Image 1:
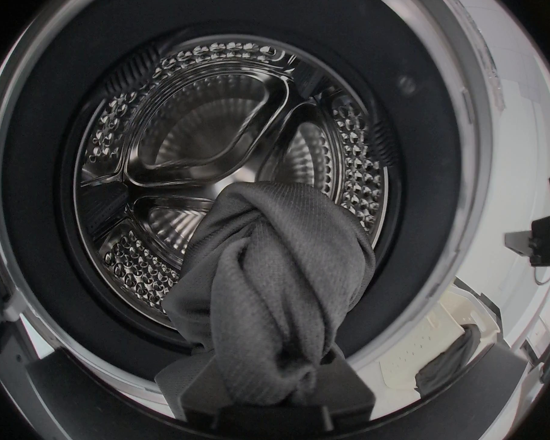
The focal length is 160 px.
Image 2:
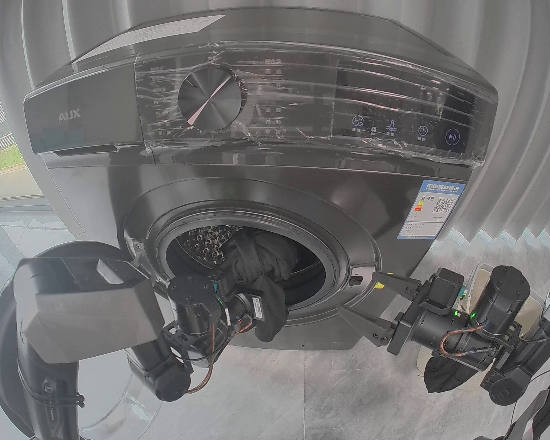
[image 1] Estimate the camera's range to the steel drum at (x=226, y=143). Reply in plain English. From where the picture was taken, the steel drum at (x=226, y=143) is about 0.279 metres away.
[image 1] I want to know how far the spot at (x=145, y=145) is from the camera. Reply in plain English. From where the picture was taken, the spot at (x=145, y=145) is about 0.248 metres away.
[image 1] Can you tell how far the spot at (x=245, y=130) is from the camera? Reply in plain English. Along the camera's viewing axis, the spot at (x=245, y=130) is 0.275 metres out.
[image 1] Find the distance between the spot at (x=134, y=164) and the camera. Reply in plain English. Measured from the camera, the spot at (x=134, y=164) is 0.246 metres away.
